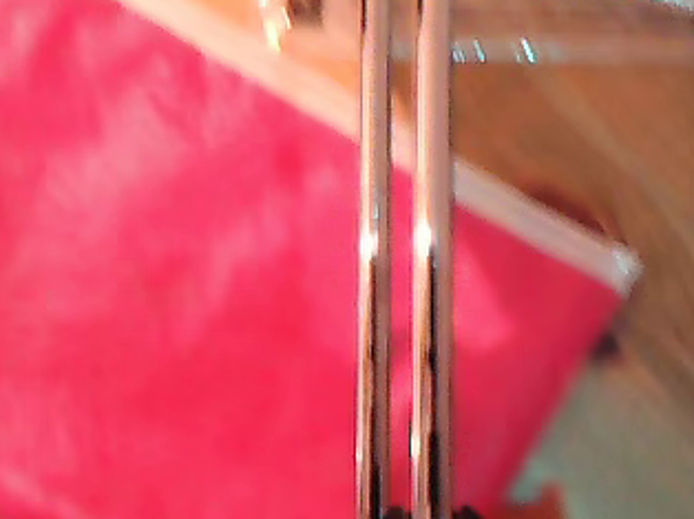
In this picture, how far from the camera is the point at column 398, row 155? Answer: approx. 332 mm
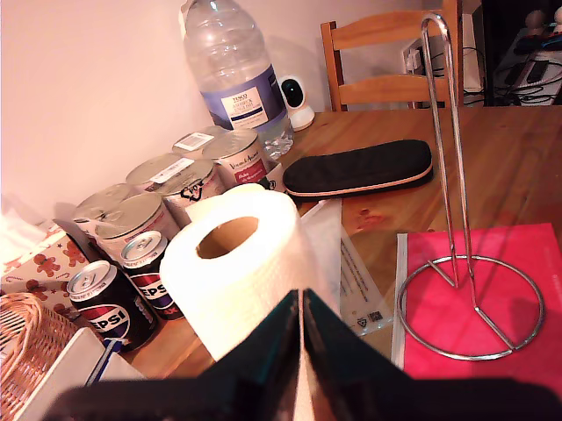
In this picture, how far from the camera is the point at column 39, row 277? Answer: approx. 572 mm
